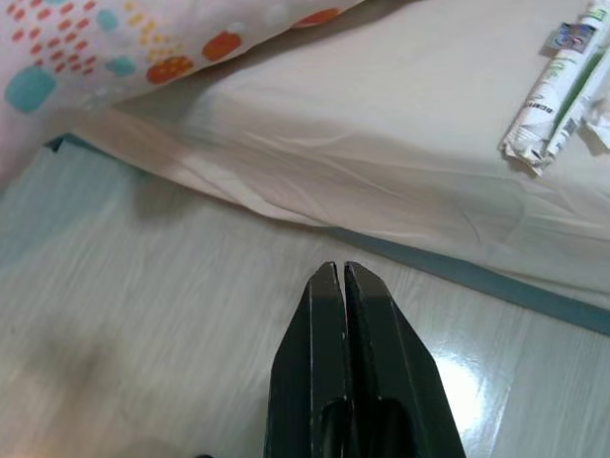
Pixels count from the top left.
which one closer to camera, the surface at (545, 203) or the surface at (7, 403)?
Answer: The surface at (545, 203) is closer.
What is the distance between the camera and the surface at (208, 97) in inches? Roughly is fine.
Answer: It's 14 in away.
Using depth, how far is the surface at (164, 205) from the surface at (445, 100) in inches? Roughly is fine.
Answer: Close to 27 in.
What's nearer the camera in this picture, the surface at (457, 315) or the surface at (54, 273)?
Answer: the surface at (457, 315)
